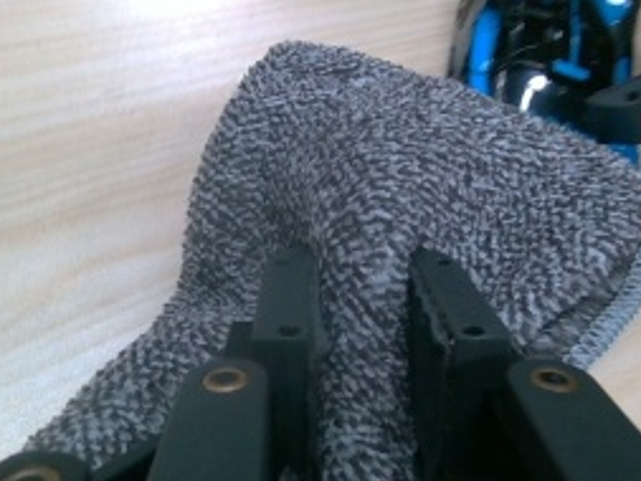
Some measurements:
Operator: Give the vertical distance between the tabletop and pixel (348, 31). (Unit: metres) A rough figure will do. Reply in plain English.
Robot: It's 0.00 meters up.
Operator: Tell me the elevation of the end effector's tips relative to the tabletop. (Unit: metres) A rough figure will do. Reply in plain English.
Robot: I'd estimate 0.05 meters.
